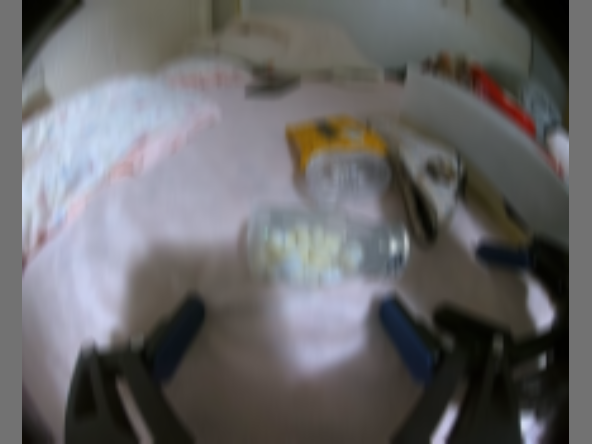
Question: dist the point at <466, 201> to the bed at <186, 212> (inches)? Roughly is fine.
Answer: 10 in

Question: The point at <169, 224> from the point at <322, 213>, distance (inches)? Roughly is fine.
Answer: 4 in

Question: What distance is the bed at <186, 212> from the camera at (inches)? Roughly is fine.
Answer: 6 in

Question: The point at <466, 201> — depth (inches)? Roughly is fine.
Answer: 6 in

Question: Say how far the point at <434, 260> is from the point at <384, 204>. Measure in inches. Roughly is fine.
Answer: 2 in

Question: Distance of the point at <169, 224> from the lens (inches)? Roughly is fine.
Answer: 5 in

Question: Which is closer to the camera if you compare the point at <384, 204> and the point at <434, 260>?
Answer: The point at <434, 260>

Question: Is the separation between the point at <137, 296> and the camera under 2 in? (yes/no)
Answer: No

